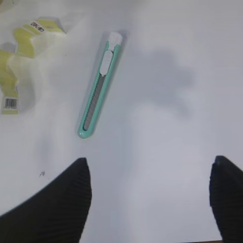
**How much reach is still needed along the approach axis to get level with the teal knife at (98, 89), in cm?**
17.2 centimetres ahead.

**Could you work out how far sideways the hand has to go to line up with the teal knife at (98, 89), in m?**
Roughly 0.054 metres to the left.

